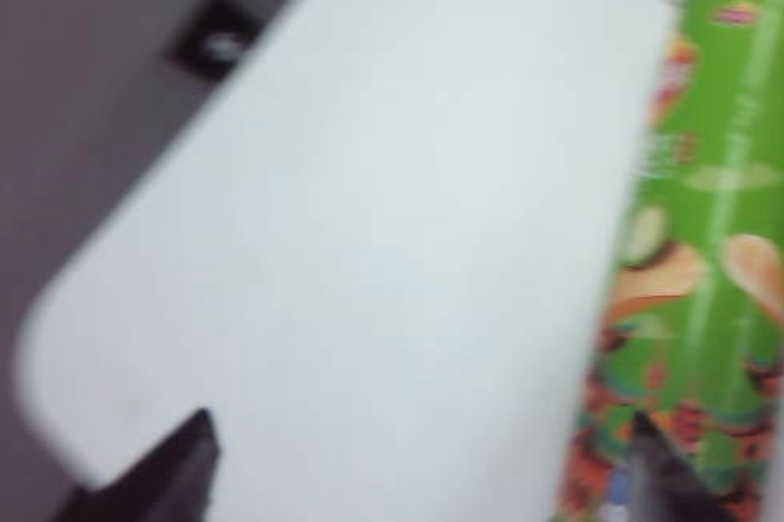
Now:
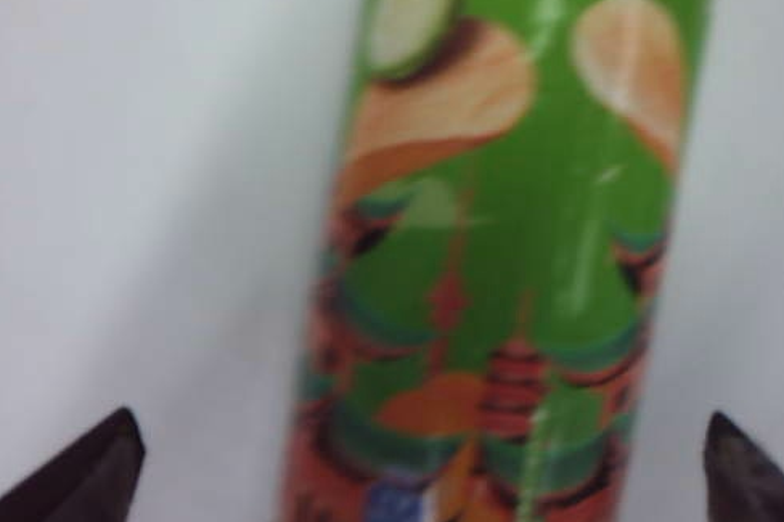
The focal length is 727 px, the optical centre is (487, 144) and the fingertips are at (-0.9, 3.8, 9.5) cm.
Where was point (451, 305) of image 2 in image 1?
[657, 378]
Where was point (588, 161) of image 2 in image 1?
[733, 314]
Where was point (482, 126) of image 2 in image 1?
[677, 289]
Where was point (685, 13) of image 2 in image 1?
out of view
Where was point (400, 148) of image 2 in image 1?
[636, 299]
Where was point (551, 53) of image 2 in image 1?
[713, 259]
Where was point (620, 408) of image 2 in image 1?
[752, 457]
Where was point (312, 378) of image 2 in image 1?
[583, 416]
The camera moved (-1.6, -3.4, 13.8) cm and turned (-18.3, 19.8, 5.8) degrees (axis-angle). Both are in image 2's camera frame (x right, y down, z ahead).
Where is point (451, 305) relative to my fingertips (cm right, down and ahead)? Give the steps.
Match in image 1: (657, 378)
Lens distortion: small
With the camera's turn undone = (657, 378) rotated by (18.3, -19.8, -5.8) degrees = (409, 130)
Parallax in y = 130 - 305 = -175 px
Pixels from centre = 130 - 144 = -14 px
Depth = (focal length * move down - pixels from centre * move ahead) / parallax = (727 * (-3.4) - (-14) * 13.8) / (-175) = (-2471.8 - (-193.2)) / (-175) = -2278.6 / (-175) = 13.0 cm
Right of the camera = (x - centre x) * depth / focal length = (451 - 487) * 13.0 / 727 = -0.6 cm
Down from the camera = (y - centre y) * depth / focal length = (305 - 144) * 13.0 / 727 = 2.9 cm
Offset = (right, down, depth) - fingertips = (-0.6, 2.9, 13.0) - (-0.9, 3.8, 9.5) = (0.3, -0.9, 3.5) cm
Would the fingertips close on that exact spot? no
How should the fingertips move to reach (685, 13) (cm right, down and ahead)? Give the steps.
Match in image 1: out of view, so can't triangulate
Depth: about 13.0 cm
Right of the camera = (x - centre x) * depth / focal length = (685 - 487) * 13.0 / 727 = 3.5 cm
Down from the camera = (y - centre y) * depth / focal length = (13 - 144) * 13.0 / 727 = -2.3 cm
Offset = (right, down, depth) - fingertips = (3.5, -2.3, 13.0) - (-0.9, 3.8, 9.5) = (4.4, -6.1, 3.5) cm
Would the fingertips close on that exact spot? no
